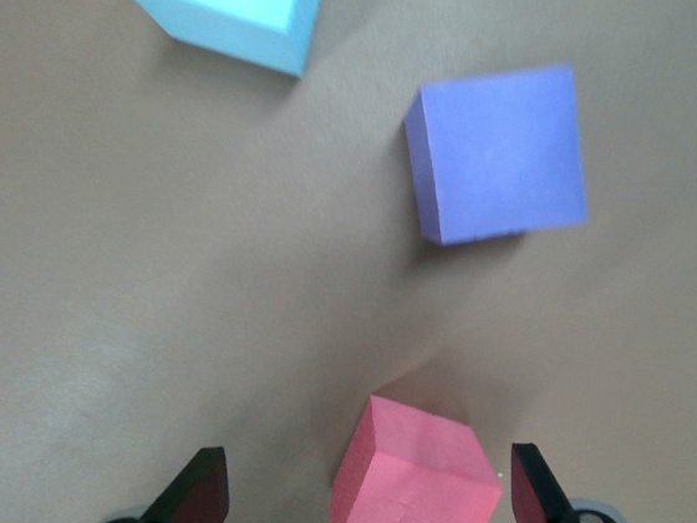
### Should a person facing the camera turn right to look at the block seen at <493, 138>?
no

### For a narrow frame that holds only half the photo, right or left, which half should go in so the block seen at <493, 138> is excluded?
left

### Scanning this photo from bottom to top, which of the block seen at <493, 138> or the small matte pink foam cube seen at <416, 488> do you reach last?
the block

